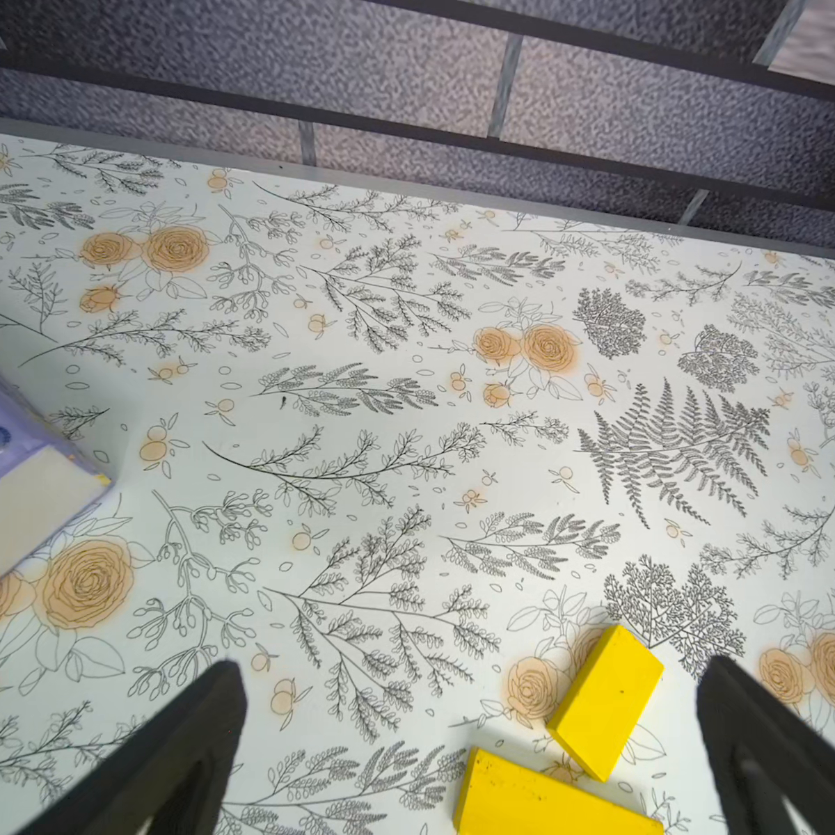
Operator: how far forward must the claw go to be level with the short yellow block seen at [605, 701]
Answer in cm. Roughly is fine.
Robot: 8 cm
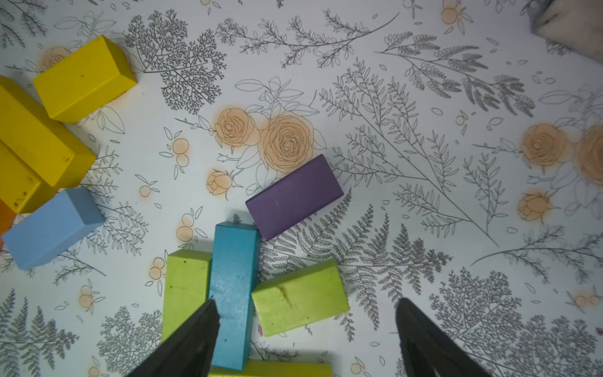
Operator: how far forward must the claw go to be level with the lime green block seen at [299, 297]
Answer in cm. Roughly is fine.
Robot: 3 cm
